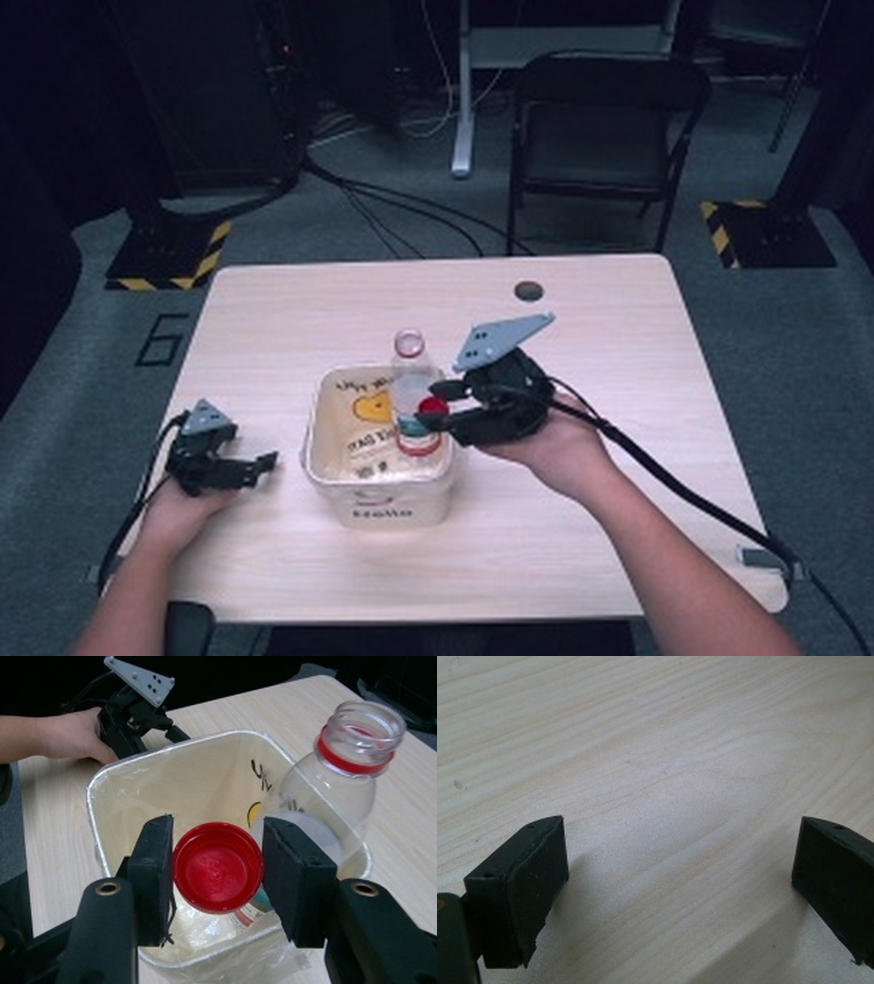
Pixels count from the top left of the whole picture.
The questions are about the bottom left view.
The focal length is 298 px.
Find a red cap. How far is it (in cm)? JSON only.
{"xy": [217, 865], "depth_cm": 10.3}
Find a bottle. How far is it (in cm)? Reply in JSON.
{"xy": [340, 785], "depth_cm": 13.4}
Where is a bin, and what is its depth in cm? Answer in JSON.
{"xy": [108, 793], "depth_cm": 23.3}
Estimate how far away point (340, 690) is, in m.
0.56
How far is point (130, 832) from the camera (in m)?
0.28
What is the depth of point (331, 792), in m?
0.14
